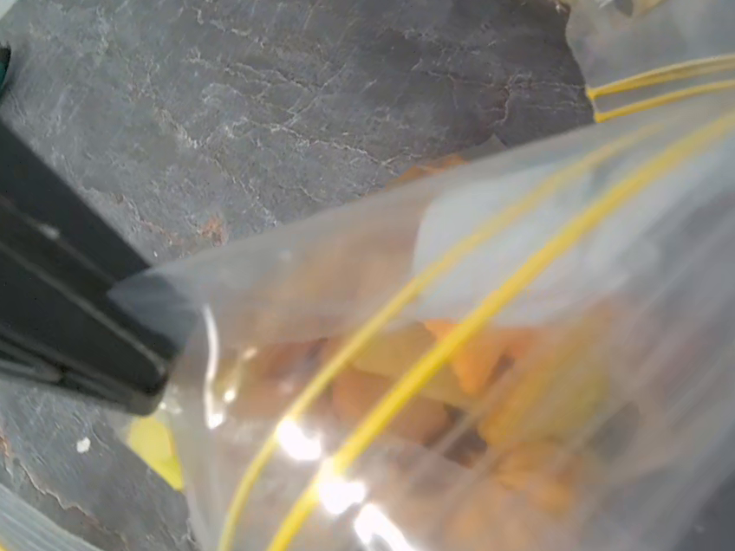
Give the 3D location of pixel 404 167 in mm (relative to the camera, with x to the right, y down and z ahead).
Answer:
(13, -43, 248)

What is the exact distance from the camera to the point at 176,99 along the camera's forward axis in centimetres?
31.5

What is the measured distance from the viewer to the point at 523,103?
0.785 ft

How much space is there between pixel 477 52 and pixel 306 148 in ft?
0.273

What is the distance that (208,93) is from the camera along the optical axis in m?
0.307

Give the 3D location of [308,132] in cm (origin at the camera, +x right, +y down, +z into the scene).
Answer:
(-3.0, -6.3, 27.3)

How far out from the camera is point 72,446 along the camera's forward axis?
26.0cm

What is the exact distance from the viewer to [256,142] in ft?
0.930

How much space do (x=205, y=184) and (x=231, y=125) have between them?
0.032 m

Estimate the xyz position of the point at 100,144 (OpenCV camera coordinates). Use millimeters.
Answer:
(-160, -73, 326)

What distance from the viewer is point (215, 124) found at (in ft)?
0.977

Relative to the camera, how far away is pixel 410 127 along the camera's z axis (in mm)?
254

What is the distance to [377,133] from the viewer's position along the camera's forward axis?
259mm

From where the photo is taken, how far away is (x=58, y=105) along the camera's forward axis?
0.355 meters
